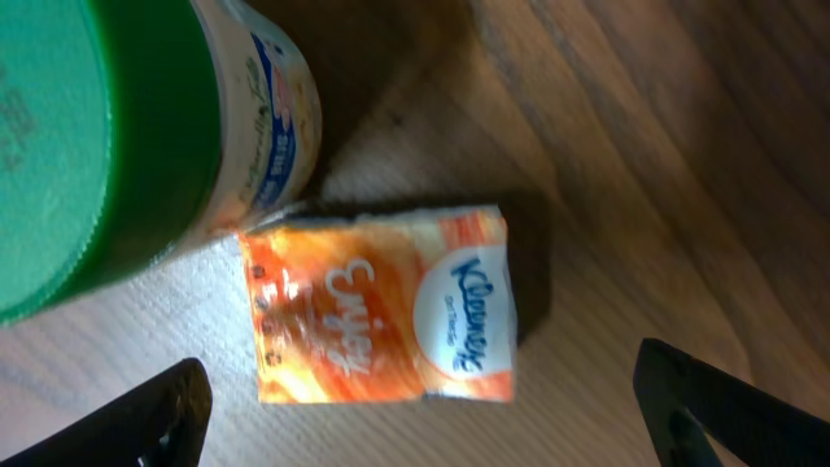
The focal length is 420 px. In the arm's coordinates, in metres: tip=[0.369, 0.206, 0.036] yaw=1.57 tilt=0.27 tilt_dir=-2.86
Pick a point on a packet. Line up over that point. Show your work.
Packet: at (384, 311)
Spot straight below the gripper: (415, 356)
Gap right in the picture: about -0.008 m
Gap up in the picture: about 0.012 m
Picture right, in the arm's axes = (cos(yaw), sin(yaw)) = (cos(1.57), sin(1.57)) = (0.001, 1.000)
Picture up, in the arm's axes = (-sin(yaw), cos(yaw)) = (-1.000, 0.001)
Move = gap right * picture right + gap up * picture up = -0.008 * (0.001, 1.000) + 0.012 * (-1.000, 0.001) = (-0.012, -0.008) m
Goal = tip + move = (0.369, 0.206) + (-0.012, -0.008) = (0.357, 0.198) m
Distance to move = sqrt((-0.012)^2 + (-0.008)^2) = 0.014 m
Lined up to begin with (within 0.02 m)? 0.014 < 0.02, so yes
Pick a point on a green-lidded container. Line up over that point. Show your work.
Green-lidded container: at (145, 155)
Spot straight below the gripper: (415, 356)
Gap right in the picture: about -0.033 m
Gap up in the picture: about 0.051 m
Picture right, in the arm's axes = (cos(yaw), sin(yaw)) = (cos(1.57), sin(1.57)) = (0.001, 1.000)
Picture up, in the arm's axes = (-sin(yaw), cos(yaw)) = (-1.000, 0.001)
Move = gap right * picture right + gap up * picture up = -0.033 * (0.001, 1.000) + 0.051 * (-1.000, 0.001) = (-0.051, -0.033) m
Goal = tip + move = (0.369, 0.206) + (-0.051, -0.033) = (0.318, 0.173) m
Distance to move = sqrt((-0.051)^2 + (-0.033)^2) = 0.061 m
Lined up to begin with (within 0.02 m)? 0.061 >= 0.02, so no
